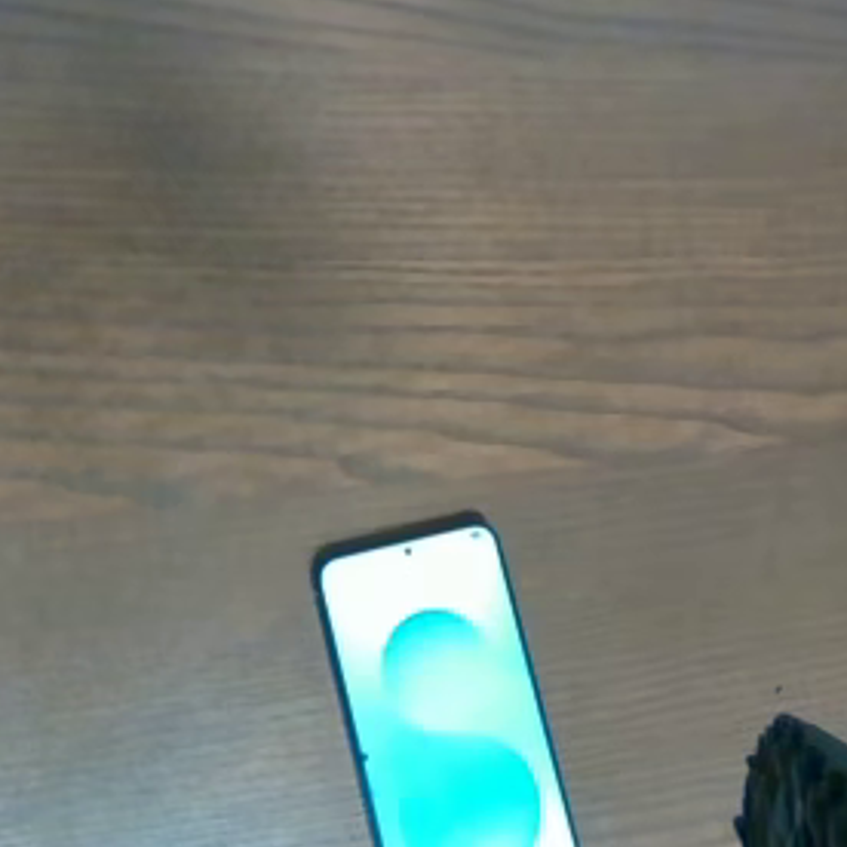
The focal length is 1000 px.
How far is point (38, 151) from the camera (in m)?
0.39
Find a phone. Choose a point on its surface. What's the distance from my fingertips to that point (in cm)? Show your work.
Where the fingertips would meet: pixel (322, 770), depth ~ 9.5 cm
Phone: pixel (418, 603), depth ~ 37.8 cm
Ahead = object depth - fingertip depth = 37.8 - 9.5 = 28.3 cm
Right of the fingertips ~ 3.4 cm
Down from the fingertips ~ 3.6 cm
Total distance = sqrt(ahead**2 + right**2 + down**2) = sqrt(28.3**2 + 3.4**2 + 3.6**2) = 28.7 cm
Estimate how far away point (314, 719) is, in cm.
36.5
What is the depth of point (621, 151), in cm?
46.0
